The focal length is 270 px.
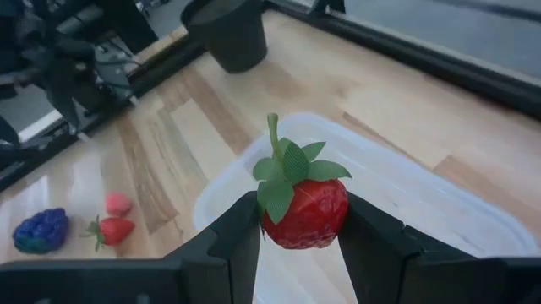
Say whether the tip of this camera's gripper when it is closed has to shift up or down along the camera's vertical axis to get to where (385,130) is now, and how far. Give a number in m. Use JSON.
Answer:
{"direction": "up", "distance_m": 0.043}

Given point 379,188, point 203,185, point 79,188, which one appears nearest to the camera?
point 379,188

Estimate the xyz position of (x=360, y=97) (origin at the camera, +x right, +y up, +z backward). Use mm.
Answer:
(105, 66, -325)

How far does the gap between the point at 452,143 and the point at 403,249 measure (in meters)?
0.24

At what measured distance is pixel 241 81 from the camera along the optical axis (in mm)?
426

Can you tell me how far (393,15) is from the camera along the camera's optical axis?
1.88m

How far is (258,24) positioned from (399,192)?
0.984ft

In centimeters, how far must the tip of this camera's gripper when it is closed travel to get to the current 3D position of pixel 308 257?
14.7

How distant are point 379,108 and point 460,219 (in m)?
0.14

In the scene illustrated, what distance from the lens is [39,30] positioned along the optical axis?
32.2 centimetres

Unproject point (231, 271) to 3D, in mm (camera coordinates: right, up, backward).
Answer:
(-9, -26, -60)

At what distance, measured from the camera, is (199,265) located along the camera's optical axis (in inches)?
1.70

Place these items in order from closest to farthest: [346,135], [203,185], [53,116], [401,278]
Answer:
[401,278] < [346,135] < [203,185] < [53,116]

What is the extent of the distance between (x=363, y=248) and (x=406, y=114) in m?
0.25

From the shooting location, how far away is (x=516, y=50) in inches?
54.19

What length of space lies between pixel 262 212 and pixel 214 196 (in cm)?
12.0

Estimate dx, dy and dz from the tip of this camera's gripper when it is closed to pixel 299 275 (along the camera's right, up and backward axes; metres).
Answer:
(0.013, -0.084, -0.121)

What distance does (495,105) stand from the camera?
10.30 inches

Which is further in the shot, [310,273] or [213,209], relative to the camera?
[310,273]

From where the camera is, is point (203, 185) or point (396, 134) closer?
point (396, 134)

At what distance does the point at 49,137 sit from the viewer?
0.48 meters

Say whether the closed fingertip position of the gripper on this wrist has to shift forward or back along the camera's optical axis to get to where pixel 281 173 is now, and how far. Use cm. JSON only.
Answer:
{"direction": "back", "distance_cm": 1.7}

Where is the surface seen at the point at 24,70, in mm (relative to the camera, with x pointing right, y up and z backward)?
(-272, 91, -299)

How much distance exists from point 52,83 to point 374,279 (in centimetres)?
37.7

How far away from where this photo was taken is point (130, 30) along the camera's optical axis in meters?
0.80

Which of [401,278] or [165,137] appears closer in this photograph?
[401,278]

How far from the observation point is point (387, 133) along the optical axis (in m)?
0.28
